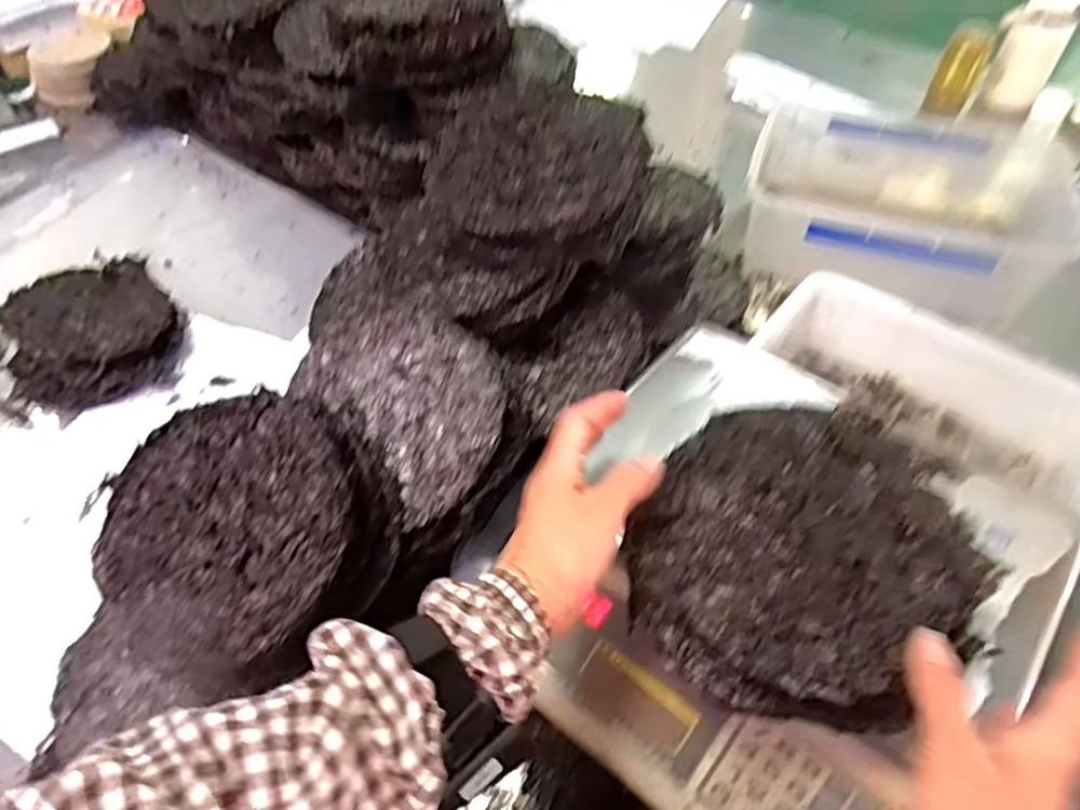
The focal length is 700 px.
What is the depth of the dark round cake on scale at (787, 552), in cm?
41.3
